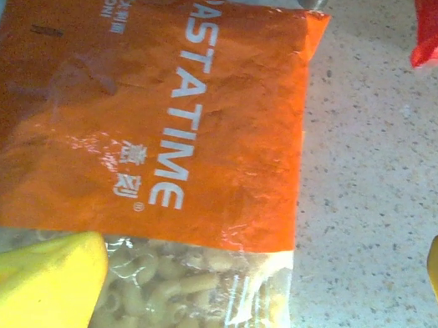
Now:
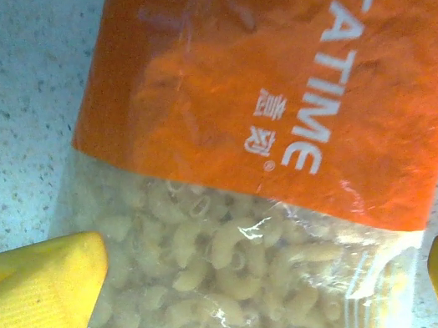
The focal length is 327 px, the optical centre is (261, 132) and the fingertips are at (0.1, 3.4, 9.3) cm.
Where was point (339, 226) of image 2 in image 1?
[209, 254]
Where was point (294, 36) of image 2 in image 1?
[149, 95]
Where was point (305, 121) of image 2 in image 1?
[165, 164]
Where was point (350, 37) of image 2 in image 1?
[196, 93]
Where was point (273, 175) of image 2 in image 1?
[142, 215]
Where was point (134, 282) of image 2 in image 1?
out of view
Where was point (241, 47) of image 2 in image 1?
[103, 107]
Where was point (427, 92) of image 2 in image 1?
[267, 131]
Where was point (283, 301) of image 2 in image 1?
out of view
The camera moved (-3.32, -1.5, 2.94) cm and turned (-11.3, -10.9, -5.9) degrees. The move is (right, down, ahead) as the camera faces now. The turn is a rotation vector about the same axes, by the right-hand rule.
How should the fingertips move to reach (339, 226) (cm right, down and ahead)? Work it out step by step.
Match in image 1: (209, 254)
Lens distortion: small
With the camera's turn undone = (209, 254) rotated by (11.3, 10.9, 5.9) degrees = (264, 181)
Parallax in x = 264 - 339 = -75 px
Pixels from centre = 264 - 261 = 3 px
Depth = (focal length * move right - pixels from centre * move ahead) / parallax = (327 * (-3.32) - 3 * 2.94) / (-75) = (-1085.64 - 8.82) / (-75) = -1094.46 / (-75) = 14.6 cm
Right of the camera = (x - centre x) * depth / focal length = (339 - 261) * 14.6 / 327 = 3.5 cm
Down from the camera = (y - centre y) * depth / focal length = (226 - 132) * 14.6 / 327 = 4.2 cm
From the fingertips = (right, down, depth) - fingertips = (3.5, 4.2, 14.6) - (0.1, 3.4, 9.3) = (3.4, 0.8, 5.3) cm
Between the fingers? no
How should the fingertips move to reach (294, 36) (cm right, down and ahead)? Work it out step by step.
Match in image 1: (149, 95)
Lens distortion: small
With the camera's turn undone = (149, 95) rotated by (11.3, 10.9, 5.9) degrees = (219, 22)
Parallax in x = 219 - 294 = -75 px
Pixels from centre = 219 - 261 = -42 px
Depth = (focal length * move right - pixels from centre * move ahead) / parallax = (327 * (-3.32) - (-42) * 2.94) / (-75) = (-1085.64 - (-123.48)) / (-75) = -962.16 / (-75) = 12.8 cm
Right of the camera = (x - centre x) * depth / focal length = (294 - 261) * 12.8 / 327 = 1.3 cm
Down from the camera = (y - centre y) * depth / focal length = (36 - 132) * 12.8 / 327 = -3.8 cm
From the fingertips = (right, down, depth) - fingertips = (1.3, -3.8, 12.8) - (0.1, 3.4, 9.3) = (1.2, -7.2, 3.5) cm
Between the fingers? no
